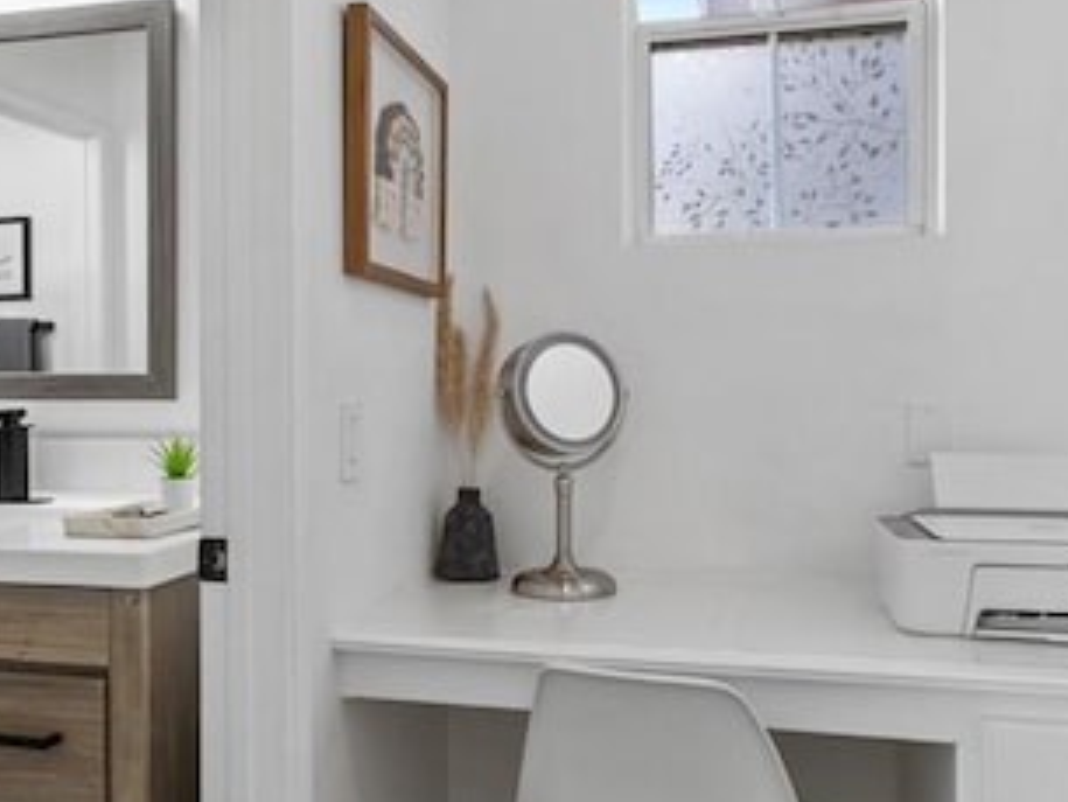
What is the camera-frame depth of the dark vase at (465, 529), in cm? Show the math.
Edges: (465, 486), (465, 584)
Actual size across the line of sight ≈ 19.0 cm
Size in pixels = 584 - 486 = 98 px
Focal length ≈ 1060 px
Depth = focal length · actual size / size in pixels = 1060 · 19.0 / 98 = 205.5 cm
